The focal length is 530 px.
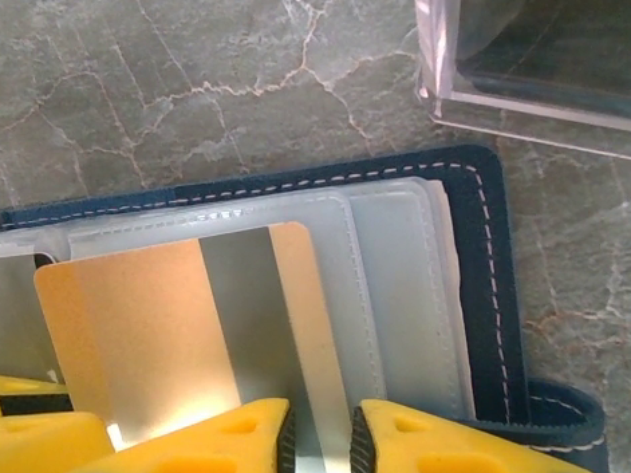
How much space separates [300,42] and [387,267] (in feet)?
0.133

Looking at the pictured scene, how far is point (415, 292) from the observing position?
84 millimetres

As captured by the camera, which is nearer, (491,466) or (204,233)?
(491,466)

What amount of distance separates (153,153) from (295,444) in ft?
0.201

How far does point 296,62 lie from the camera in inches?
3.51

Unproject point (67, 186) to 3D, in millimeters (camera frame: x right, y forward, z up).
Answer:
(-53, 112, 11)

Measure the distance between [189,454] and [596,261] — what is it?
6.7cm

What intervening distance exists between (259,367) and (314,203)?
0.031 m

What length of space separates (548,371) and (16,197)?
115mm

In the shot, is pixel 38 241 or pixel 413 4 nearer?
pixel 413 4

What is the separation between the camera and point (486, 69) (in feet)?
0.260

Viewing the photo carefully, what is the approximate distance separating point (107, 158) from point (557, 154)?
8.4cm

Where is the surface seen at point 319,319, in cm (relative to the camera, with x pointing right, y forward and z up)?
(0.1, 8.8, -1.4)

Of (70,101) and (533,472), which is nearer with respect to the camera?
(533,472)

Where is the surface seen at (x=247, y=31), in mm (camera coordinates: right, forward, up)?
(-12, 91, 36)

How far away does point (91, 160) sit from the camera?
0.108 metres

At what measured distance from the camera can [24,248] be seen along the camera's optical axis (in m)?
0.106

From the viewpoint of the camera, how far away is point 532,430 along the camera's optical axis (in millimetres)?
77

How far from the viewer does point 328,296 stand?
88 millimetres

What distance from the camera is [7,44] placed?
10.9 cm

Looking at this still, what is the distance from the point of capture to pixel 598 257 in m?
0.081
